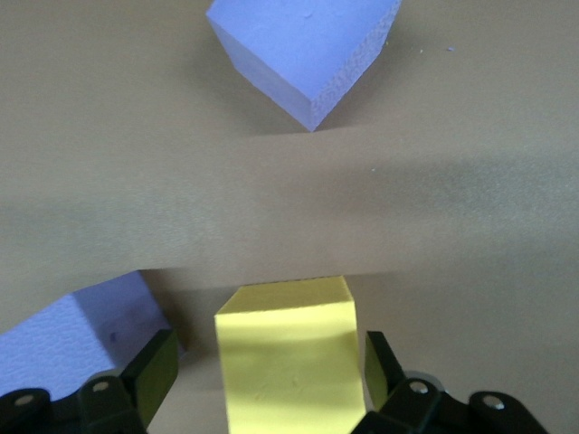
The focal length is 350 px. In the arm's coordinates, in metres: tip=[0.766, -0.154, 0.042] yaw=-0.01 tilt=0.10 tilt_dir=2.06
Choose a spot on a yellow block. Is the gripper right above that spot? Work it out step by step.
Yellow block: pixel (288, 338)
Where the gripper would land: (270, 353)
Error right in the image ~ 0.010 m
Error up in the image ~ 0.012 m
Image right, in the arm's axes = (cos(yaw), sin(yaw)) = (cos(-0.01), sin(-0.01)) = (1.000, -0.010)
Image up, in the arm's axes = (-sin(yaw), cos(yaw)) = (0.010, 1.000)
Move = error right * image right + error up * image up = 0.010 * (1.000, -0.010) + 0.012 * (0.010, 1.000) = (0.010, 0.012) m
New position = tip + move = (0.766, -0.154) + (0.010, 0.012) = (0.776, -0.142) m
Length of the move = sqrt(0.010**2 + 0.012**2) = 0.016 m
Lined up (within 0.02 m)? 0.016 < 0.02, so yes
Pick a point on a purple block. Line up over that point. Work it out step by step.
Purple block: pixel (302, 50)
Where the gripper would land: (270, 353)
Error right in the image ~ 0.018 m
Error up in the image ~ 0.133 m
Image right, in the arm's axes = (cos(yaw), sin(yaw)) = (cos(-0.01), sin(-0.01)) = (1.000, -0.010)
Image up, in the arm's axes = (-sin(yaw), cos(yaw)) = (0.010, 1.000)
Move = error right * image right + error up * image up = 0.018 * (1.000, -0.010) + 0.133 * (0.010, 1.000) = (0.019, 0.133) m
New position = tip + move = (0.766, -0.154) + (0.019, 0.133) = (0.785, -0.021) m
Length of the move = sqrt(0.019**2 + 0.133**2) = 0.134 m
Lined up before the move (within 0.02 m)? 0.134 >= 0.02, so no
